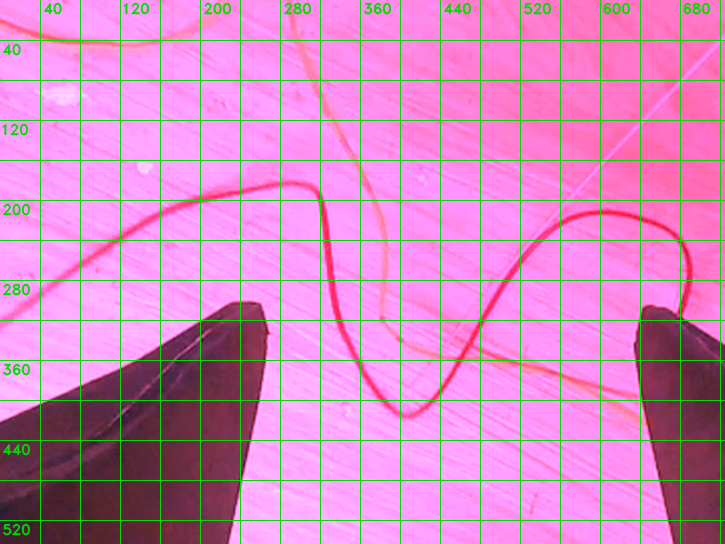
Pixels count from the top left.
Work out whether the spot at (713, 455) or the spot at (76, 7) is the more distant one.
The spot at (76, 7).

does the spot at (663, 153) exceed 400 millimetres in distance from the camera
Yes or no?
No.

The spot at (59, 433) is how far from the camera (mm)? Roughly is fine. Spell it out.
Ninety-one millimetres.

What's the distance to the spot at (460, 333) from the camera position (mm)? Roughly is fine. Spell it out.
Two hundred seventy-four millimetres.

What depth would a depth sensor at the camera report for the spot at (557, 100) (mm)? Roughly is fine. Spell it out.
Two hundred sixty millimetres.

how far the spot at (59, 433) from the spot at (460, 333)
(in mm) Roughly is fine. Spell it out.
One hundred ninety-four millimetres.

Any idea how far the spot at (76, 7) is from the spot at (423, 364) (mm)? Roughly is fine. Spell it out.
One hundred sixty-five millimetres.

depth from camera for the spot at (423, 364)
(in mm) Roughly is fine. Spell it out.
Two hundred seventy-six millimetres.

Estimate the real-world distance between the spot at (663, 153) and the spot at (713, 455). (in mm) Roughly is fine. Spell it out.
One hundred seventy-nine millimetres.

